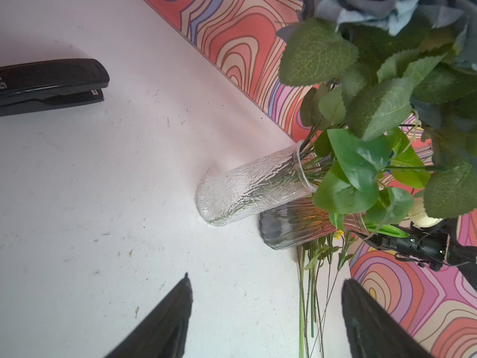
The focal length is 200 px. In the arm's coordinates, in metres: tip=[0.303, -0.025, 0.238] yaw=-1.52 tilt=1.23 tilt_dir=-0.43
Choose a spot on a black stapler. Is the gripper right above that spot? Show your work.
Black stapler: pixel (57, 83)
Going straight down, the gripper lands at: (103, 295)
Gap right in the image: about -0.112 m
Gap up in the image: about 0.175 m
Image right, in the arm's axes = (cos(yaw), sin(yaw)) = (cos(-1.52), sin(-1.52)) = (0.051, -0.999)
Image up, in the arm's axes = (-sin(yaw), cos(yaw)) = (0.999, 0.051)
Move = gap right * image right + gap up * image up = -0.112 * (0.051, -0.999) + 0.175 * (0.999, 0.051) = (0.169, 0.121) m
Goal = tip + move = (0.303, -0.025) + (0.169, 0.121) = (0.472, 0.096) m
Distance to move = sqrt(0.169^2 + 0.121^2) = 0.208 m
Lined up (within 0.02 m)? 0.208 >= 0.02, so no
